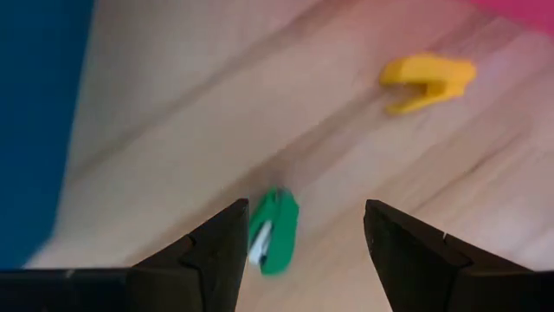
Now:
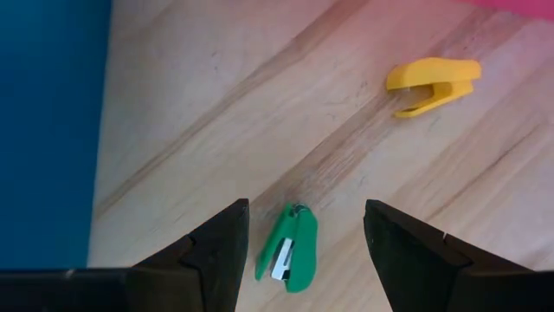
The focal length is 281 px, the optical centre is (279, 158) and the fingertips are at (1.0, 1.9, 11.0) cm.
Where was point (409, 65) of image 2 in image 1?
[406, 60]
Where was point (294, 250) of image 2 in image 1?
[273, 234]
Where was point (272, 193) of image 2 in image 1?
[256, 176]
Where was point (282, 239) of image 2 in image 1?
[262, 223]
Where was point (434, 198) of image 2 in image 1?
[417, 192]
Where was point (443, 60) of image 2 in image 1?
[440, 59]
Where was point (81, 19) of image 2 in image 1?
out of view
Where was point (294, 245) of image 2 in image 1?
[274, 230]
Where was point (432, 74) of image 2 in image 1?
[428, 72]
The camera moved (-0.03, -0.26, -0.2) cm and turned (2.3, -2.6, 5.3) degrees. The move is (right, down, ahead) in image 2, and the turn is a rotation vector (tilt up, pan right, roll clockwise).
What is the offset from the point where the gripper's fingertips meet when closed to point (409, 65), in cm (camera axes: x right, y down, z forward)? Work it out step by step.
Match in image 1: (406, 60)
Lens distortion: small
Corrected for the turn = (406, 60) rotated by (-2.3, 2.6, -5.3) degrees = (411, 59)
Shift in y = 59 - 65 = -6 px, too small to triangulate
Depth ≈ 12.8 cm
Right of the camera = (x - centre x) · depth / focal length = (409 - 279) · 12.8 / 281 = 5.9 cm
Down from the camera = (y - centre y) · depth / focal length = (65 - 158) · 12.8 / 281 = -4.2 cm
Offset = (right, down, depth) - fingertips = (5.9, -4.2, 12.8) - (1.0, 1.9, 11.0) = (4.9, -6.1, 1.8) cm
Would closing now pinch that exact spot? no
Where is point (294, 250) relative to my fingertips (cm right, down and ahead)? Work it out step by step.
Match in image 1: (273, 234)
Lens distortion: small
Corrected for the turn = (273, 234) rotated by (-2.3, 2.6, -5.3) degrees = (293, 246)
Shift in y = 246 - 250 = -4 px, too small to triangulate
Depth ≈ 13.2 cm
Right of the camera = (x - centre x) · depth / focal length = (294 - 279) · 13.2 / 281 = 0.7 cm
Down from the camera = (y - centre y) · depth / focal length = (250 - 158) · 13.2 / 281 = 4.3 cm
Offset = (right, down, depth) - fingertips = (0.7, 4.3, 13.2) - (1.0, 1.9, 11.0) = (-0.3, 2.4, 2.2) cm
Would closing now pinch that exact spot? no
